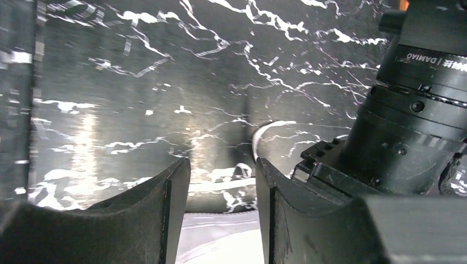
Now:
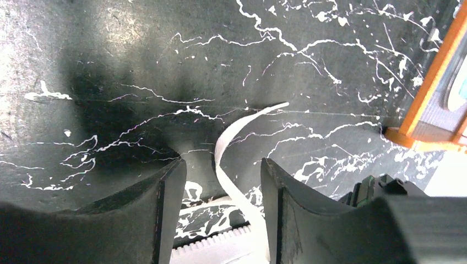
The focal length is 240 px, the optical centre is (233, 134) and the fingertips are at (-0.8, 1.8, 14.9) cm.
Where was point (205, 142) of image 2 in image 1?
[249, 139]
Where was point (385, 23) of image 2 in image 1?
[348, 71]
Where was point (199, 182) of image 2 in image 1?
[249, 164]
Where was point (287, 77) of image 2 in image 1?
[291, 103]
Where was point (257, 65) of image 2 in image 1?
[272, 97]
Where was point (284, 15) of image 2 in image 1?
[281, 73]
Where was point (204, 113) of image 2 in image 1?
[247, 122]
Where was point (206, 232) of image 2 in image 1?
[256, 206]
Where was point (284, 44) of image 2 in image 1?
[285, 86]
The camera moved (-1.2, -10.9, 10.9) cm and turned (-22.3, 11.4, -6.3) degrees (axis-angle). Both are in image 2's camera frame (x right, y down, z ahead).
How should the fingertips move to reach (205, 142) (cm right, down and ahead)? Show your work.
Match in image 1: (249, 139)
Lens distortion: small
Without the rotation = (249, 139) rotated by (22.3, -11.4, 6.3) degrees = (205, 40)
Parallax in y = 40 − 142 = -102 px
Pixels from centre = 40 − 134 = -94 px
Depth = (focal length × move down − pixels from centre × move ahead) ÷ parallax = (240 × (-10.9) − (-94) × 10.9) ÷ (-102) = (-2616 − (-1024.6)) ÷ (-102) = -1591.4 ÷ (-102) = 15.6 cm
Right of the camera = (x − centre x) × depth ÷ focal length = (205 − 233) × 15.6 ÷ 240 = -1.8 cm
Down from the camera = (y − centre y) × depth ÷ focal length = (142 − 134) × 15.6 ÷ 240 = 0.5 cm
Offset = (right, down, depth) − fingertips = (-1.8, 0.5, 15.6) − (-0.8, 1.8, 14.9) = (-1.0, -1.3, 0.7) cm
If I closed now, would that point be between the fingertips? maybe
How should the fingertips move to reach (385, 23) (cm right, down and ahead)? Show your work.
Match in image 1: (348, 71)
Lens distortion: small
Without the rotation = (348, 71) rotated by (22.3, -11.4, 6.3) degrees = (321, -23)
Parallax in x = 321 − 385 = -64 px
Pixels from centre = 321 − 233 = 88 px
Depth = (focal length × move right − pixels from centre × move ahead) ÷ parallax = (240 × (-1.2) − 88 × 10.9) ÷ (-64) = (-288 − 959.2) ÷ (-64) = -1247.2 ÷ (-64) = 19.5 cm
Right of the camera ≈ 12.5 cm
Down from the camera ≈ -9.1 cm
Offset = (right, down, depth) − fingertips = (12.5, -9.1, 19.5) − (-0.8, 1.8, 14.9) = (13.3, -10.9, 4.6) cm
If I closed now, would that point be between the fingertips? no
